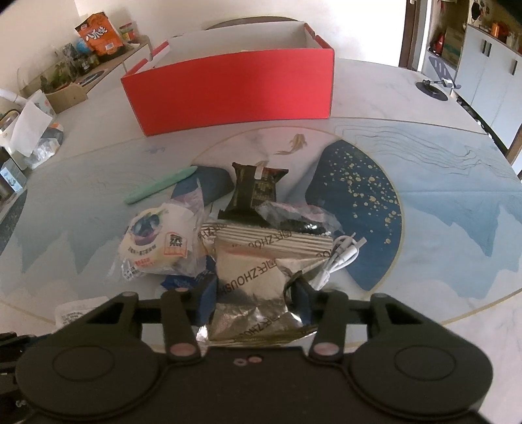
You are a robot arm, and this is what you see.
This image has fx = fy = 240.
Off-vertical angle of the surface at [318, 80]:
3 deg
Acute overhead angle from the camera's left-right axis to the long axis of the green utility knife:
26 deg
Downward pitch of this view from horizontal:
54 deg
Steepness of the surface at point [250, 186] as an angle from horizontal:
8 deg
